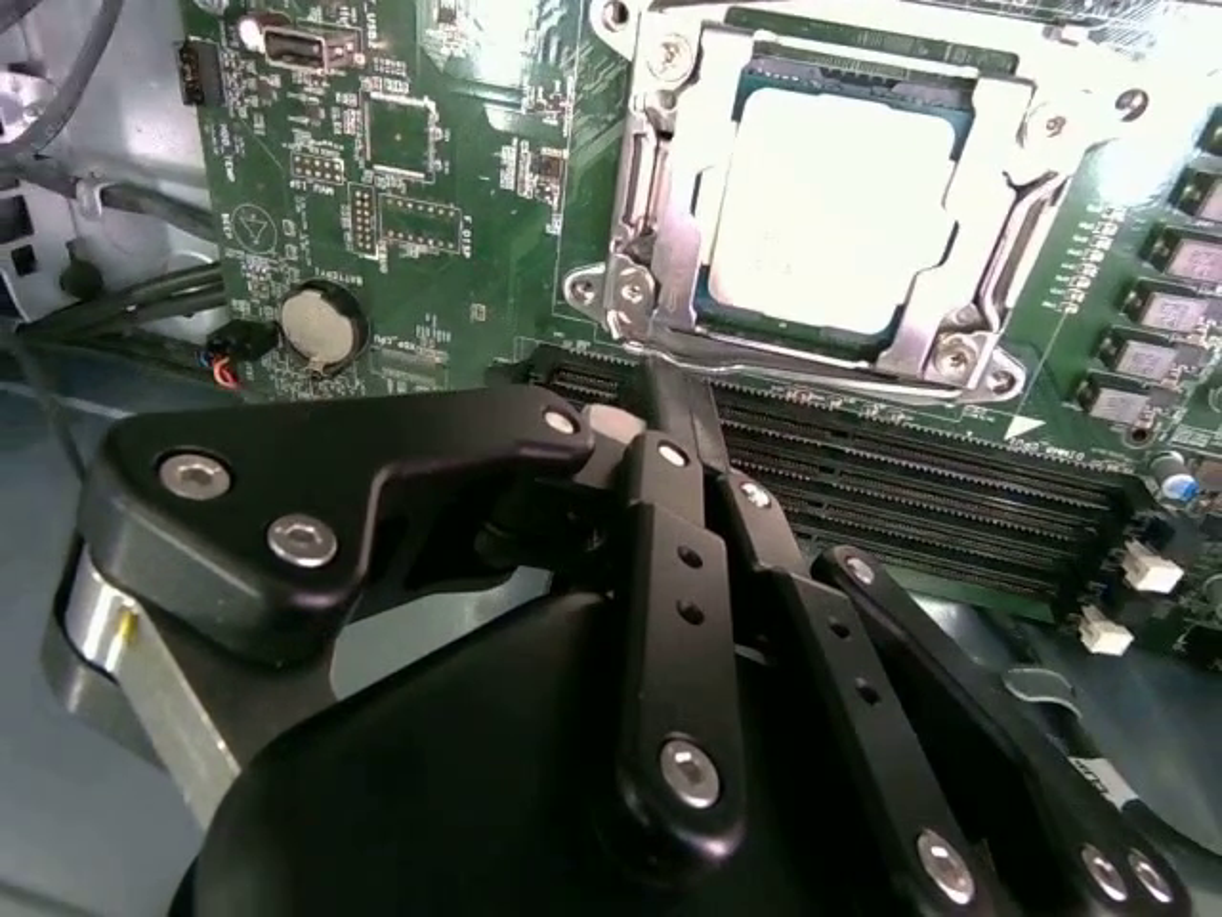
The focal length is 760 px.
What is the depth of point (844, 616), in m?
0.096
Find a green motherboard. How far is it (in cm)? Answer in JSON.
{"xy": [440, 115], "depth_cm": 16.1}
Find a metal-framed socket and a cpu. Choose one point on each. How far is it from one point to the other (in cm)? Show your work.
Metal-framed socket: pixel (650, 287), depth ≈ 16.3 cm
Cpu: pixel (831, 193), depth ≈ 14.4 cm
Difference in the image plane ≈ 3.6 cm
Depth difference = 16.3 − 14.4 = 1.9 cm
Total distance = √(difference in the image plane² + depth difference²) = √(3.6² + 1.9²) = 4.1 cm
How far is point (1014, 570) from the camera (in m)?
0.183
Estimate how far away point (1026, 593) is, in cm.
18.6
